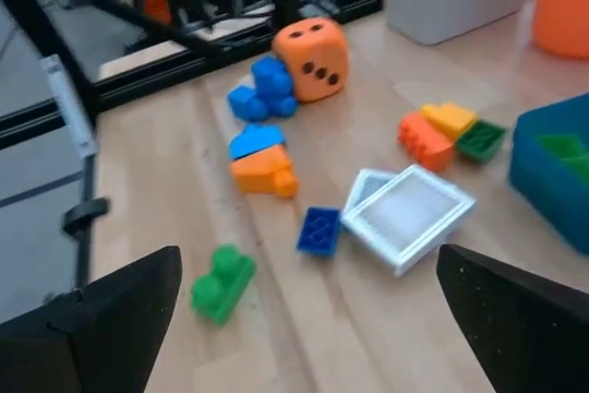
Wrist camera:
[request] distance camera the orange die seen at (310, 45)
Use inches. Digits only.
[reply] 17.0
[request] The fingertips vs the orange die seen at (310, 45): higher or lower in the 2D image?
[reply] lower
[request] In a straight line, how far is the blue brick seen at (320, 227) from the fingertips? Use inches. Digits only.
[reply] 8.9
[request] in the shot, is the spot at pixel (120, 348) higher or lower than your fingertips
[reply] lower
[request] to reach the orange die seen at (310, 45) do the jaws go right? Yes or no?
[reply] yes
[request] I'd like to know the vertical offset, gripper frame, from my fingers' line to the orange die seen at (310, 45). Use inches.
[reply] up by 3.2
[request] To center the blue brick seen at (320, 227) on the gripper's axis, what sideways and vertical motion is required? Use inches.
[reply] right by 1.3, down by 3.4
